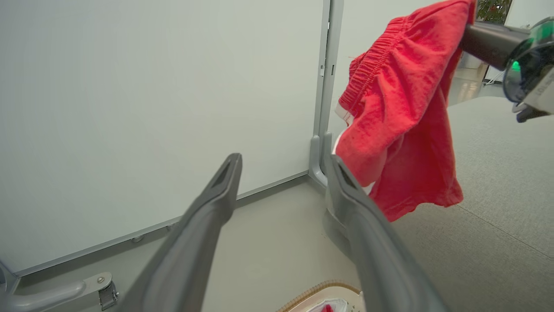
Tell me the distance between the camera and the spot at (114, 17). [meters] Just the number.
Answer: 0.419
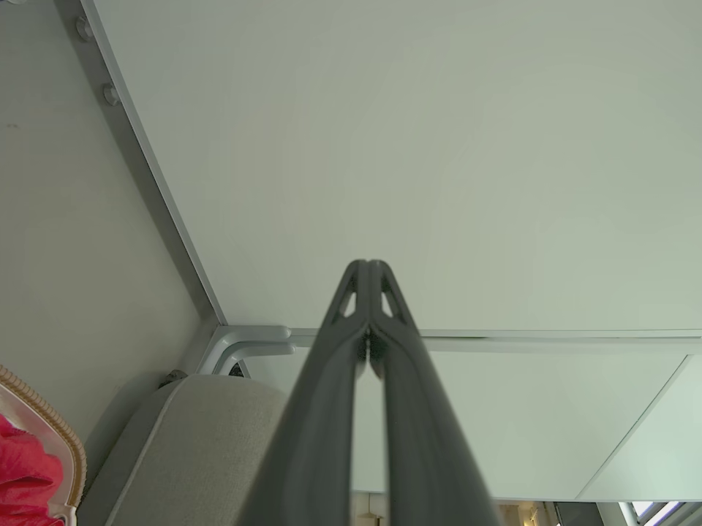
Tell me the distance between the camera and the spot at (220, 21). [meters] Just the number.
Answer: 0.551
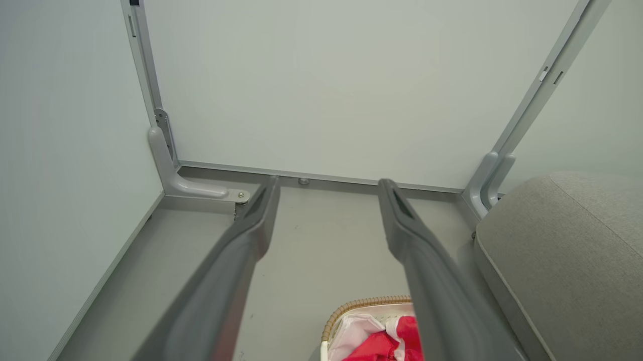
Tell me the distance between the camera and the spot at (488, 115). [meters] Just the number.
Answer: 0.687
